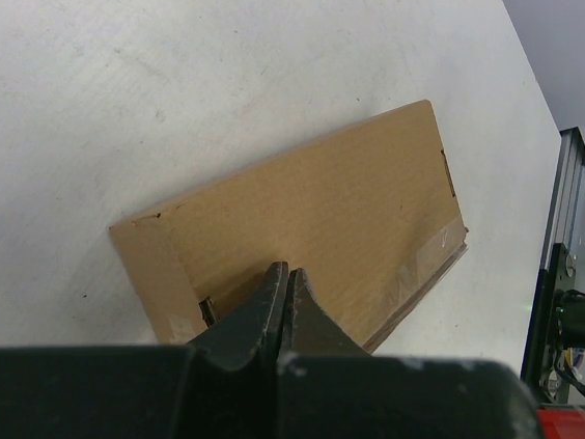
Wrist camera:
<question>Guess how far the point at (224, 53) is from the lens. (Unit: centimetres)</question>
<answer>20.9</answer>
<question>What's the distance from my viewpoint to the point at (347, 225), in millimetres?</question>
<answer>182</answer>
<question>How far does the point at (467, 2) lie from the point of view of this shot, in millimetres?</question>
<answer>402</answer>
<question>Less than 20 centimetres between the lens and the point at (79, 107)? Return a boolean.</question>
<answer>true</answer>
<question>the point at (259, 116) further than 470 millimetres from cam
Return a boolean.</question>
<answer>false</answer>
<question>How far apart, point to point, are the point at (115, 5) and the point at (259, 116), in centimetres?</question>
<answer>8.2</answer>
